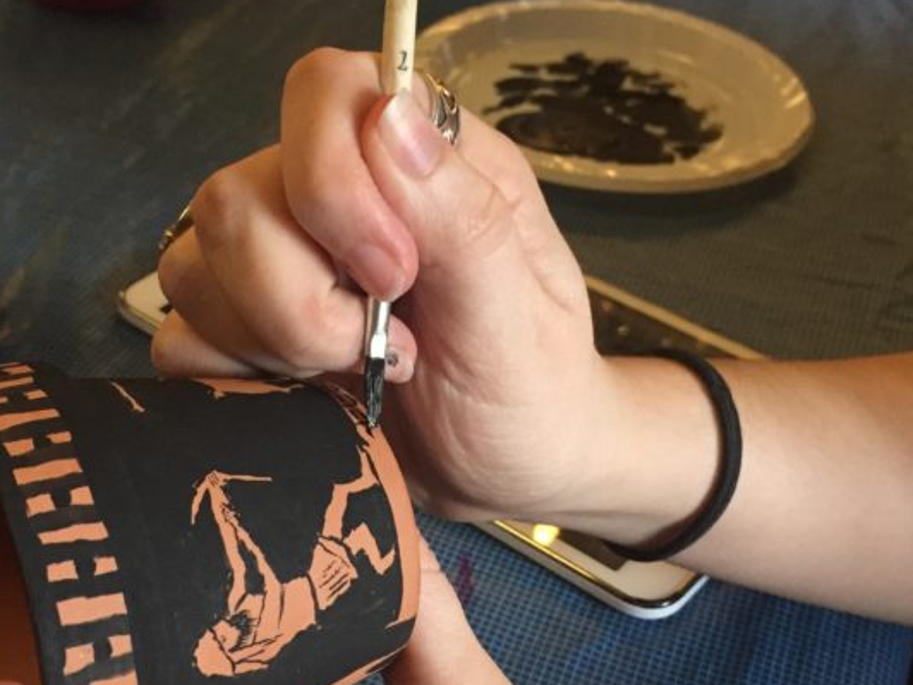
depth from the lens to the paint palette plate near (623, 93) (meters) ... 0.767
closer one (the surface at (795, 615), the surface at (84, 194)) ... surface at (795, 615)
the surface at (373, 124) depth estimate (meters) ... 0.512
